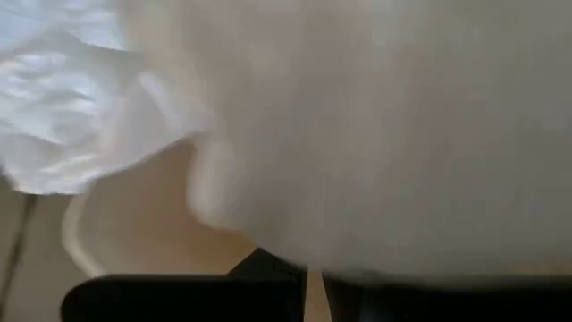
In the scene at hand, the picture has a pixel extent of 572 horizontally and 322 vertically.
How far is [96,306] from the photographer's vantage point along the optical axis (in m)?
0.036

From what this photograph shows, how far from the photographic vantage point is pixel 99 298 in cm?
3.6

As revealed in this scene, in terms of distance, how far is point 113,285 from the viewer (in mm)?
36

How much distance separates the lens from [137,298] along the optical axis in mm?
35

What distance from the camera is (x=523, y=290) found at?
0.035 meters
